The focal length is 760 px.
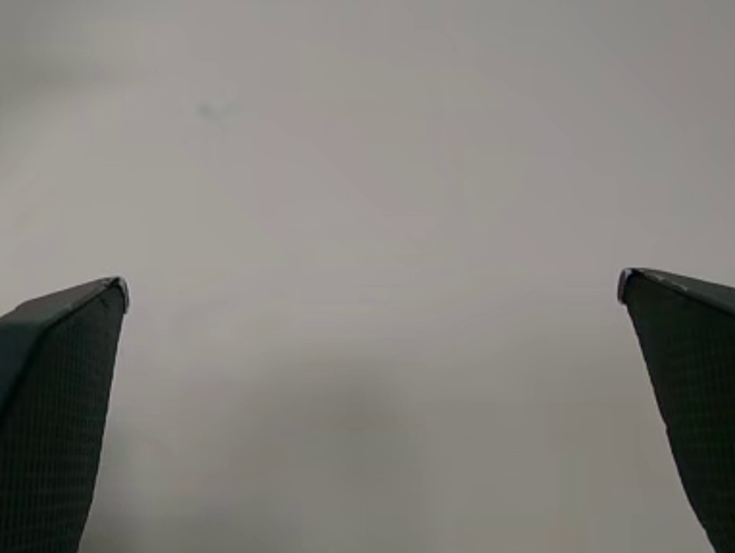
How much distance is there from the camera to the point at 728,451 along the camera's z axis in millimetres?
84

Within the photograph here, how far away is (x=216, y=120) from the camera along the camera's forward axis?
24.0cm

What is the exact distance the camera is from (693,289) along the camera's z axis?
9.2 cm

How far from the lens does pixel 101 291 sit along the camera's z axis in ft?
0.305

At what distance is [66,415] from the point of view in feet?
0.257

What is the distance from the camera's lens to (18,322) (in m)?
0.075

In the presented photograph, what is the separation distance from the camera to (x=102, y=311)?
93mm

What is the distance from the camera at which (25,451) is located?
0.067 metres

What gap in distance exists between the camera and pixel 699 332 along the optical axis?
0.294 ft
